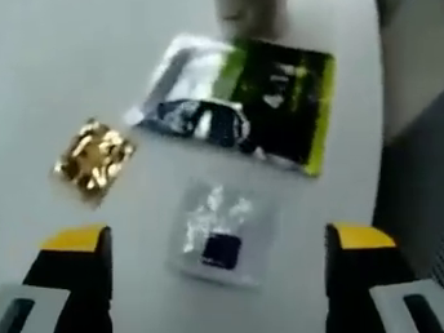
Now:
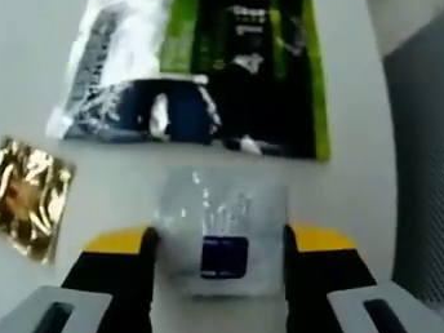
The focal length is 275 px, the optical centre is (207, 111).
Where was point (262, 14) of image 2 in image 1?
[291, 69]
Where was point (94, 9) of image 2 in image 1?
[174, 48]
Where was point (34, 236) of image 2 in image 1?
[90, 186]
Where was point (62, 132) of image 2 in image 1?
[135, 122]
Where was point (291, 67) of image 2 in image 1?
[303, 107]
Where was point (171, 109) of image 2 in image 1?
[212, 121]
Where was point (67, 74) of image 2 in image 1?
[147, 86]
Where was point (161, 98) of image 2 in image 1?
[208, 113]
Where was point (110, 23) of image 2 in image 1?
[183, 60]
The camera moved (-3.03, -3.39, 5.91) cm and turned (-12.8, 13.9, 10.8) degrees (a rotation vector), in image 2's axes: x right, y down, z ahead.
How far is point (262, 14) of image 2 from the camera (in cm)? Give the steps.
Match in image 1: (291, 69)
Lens distortion: too large to triangulate
Depth ~ 16.7 cm
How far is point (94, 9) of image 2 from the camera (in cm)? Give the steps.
Match in image 1: (174, 48)
Lens distortion: too large to triangulate
Depth ~ 17.6 cm
